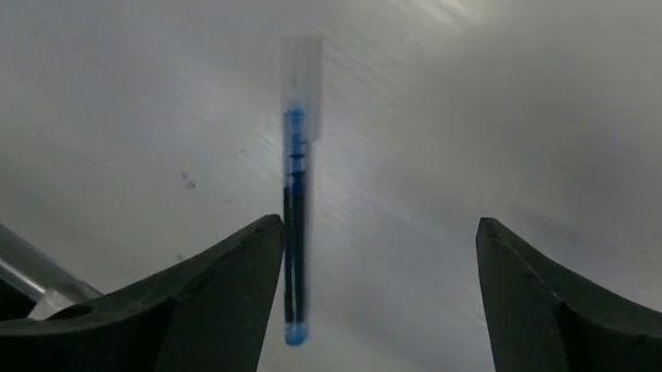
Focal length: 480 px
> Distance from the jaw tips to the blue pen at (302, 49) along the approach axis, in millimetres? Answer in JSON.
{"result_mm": 83}
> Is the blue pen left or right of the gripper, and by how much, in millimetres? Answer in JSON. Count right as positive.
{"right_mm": -33}
